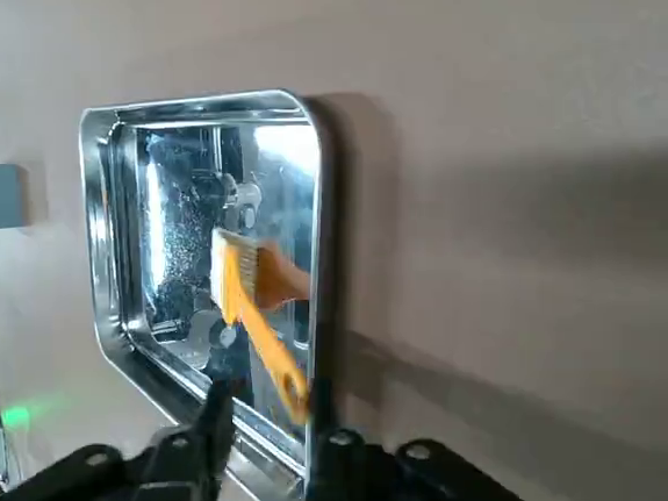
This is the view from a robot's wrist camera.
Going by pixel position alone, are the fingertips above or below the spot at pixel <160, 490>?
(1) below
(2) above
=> 2
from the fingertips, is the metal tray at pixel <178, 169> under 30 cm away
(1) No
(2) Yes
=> 2
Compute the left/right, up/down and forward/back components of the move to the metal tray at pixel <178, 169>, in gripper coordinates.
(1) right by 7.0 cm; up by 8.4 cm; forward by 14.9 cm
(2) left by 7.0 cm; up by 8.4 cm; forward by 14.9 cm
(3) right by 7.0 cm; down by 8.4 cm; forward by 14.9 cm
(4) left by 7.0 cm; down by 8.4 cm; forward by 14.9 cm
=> 2
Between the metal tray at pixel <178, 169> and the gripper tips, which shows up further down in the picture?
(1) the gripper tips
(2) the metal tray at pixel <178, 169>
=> 1
